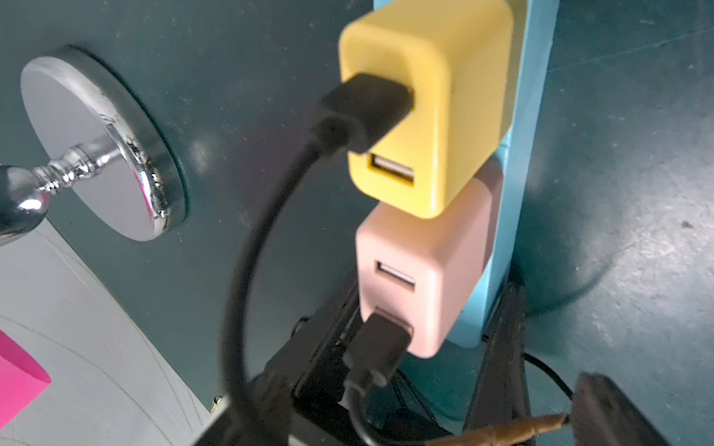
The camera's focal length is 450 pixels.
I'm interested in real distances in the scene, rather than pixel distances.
The distance from the spot at (571, 130) to the spot at (526, 45) is 1.7 inches.
The 3D distance between the spot at (667, 55) and the spot at (613, 324) comes to 4.2 inches.
In this image, the depth of the spot at (667, 55) is roughly 4.5 inches.
The z-distance from the camera to the spot at (440, 290) is 5.0 inches.
The distance from the camera to the spot at (613, 324) is 7.1 inches.
Relative to the camera, the spot at (526, 45) sits at a depth of 4.5 inches.
The distance between the camera and the spot at (71, 431) comes out to 23.3 inches.
